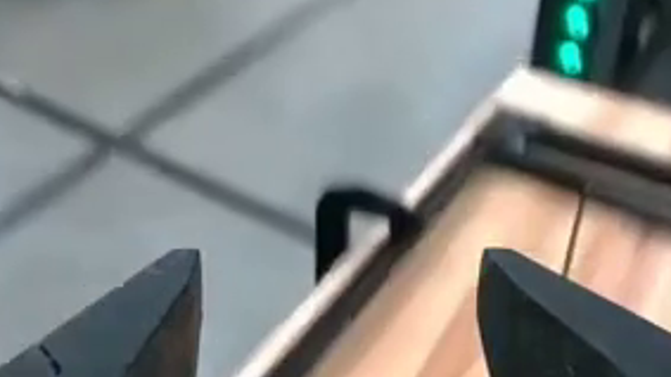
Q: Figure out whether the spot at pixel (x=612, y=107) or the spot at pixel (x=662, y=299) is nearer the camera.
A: That's the spot at pixel (x=662, y=299).
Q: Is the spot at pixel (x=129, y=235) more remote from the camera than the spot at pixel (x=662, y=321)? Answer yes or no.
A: yes
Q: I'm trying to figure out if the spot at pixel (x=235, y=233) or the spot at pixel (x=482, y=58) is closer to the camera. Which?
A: It looks like the spot at pixel (x=235, y=233) is nearer.
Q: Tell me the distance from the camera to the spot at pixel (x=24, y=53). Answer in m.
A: Close to 2.78 m.
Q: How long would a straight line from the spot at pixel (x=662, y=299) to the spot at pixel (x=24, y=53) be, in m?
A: Close to 2.64 m.
